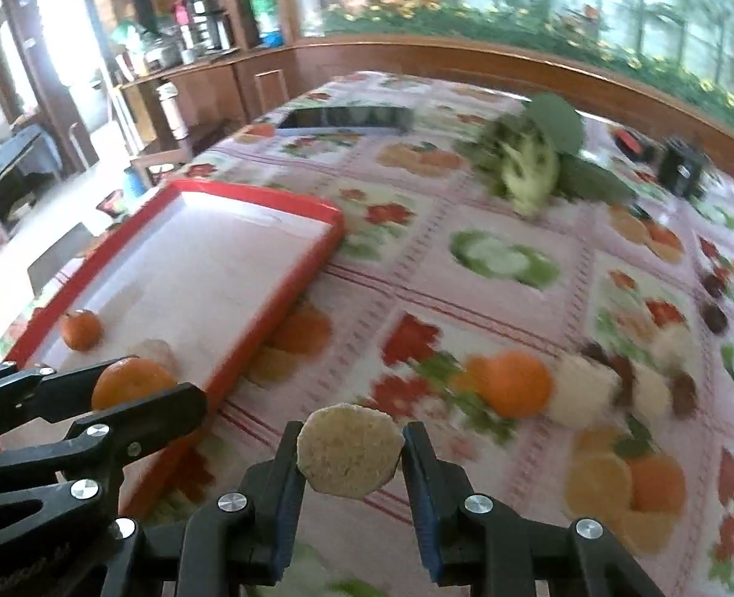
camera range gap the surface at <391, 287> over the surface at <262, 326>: 0.044m
